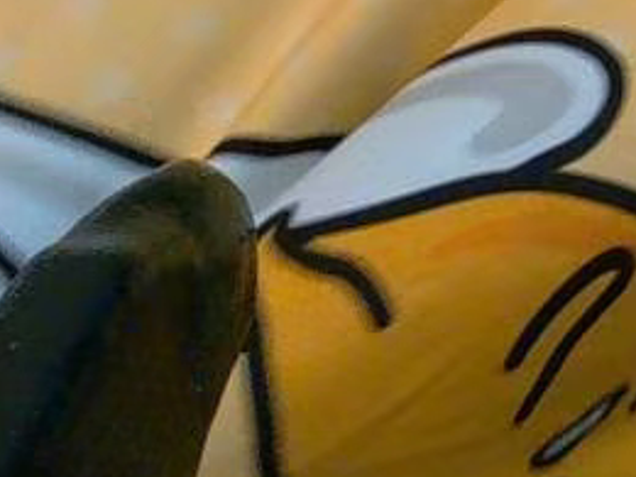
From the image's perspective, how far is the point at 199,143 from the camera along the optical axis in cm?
25.6

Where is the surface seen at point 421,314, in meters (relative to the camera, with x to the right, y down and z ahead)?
(0.023, 0.017, 0.219)

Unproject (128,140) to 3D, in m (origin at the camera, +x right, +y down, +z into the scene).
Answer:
(-0.046, -0.024, 0.255)

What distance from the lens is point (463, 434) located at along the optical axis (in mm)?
238

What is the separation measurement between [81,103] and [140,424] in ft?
0.617

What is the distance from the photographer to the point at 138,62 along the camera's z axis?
26.0cm

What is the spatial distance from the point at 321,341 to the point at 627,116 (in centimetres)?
8.8

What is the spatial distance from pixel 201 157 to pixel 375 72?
0.159 ft

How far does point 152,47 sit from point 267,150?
0.131 feet

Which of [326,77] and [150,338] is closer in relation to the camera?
[150,338]

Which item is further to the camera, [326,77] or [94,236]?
[326,77]

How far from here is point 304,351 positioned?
0.216 metres

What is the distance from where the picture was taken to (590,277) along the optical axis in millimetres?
227

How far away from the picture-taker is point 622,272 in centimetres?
22.9

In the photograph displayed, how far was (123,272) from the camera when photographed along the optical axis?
3.15 inches

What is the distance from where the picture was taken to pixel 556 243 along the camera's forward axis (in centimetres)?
22.2

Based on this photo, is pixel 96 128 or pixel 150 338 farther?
pixel 96 128

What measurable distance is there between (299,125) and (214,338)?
159mm

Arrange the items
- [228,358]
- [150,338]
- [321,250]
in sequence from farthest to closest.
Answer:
1. [321,250]
2. [228,358]
3. [150,338]

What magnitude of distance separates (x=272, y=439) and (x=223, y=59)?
9.8cm

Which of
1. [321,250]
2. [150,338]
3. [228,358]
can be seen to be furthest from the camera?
[321,250]

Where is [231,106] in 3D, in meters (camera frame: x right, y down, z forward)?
(-0.022, -0.034, 0.258)

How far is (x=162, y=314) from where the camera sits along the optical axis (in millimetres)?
84
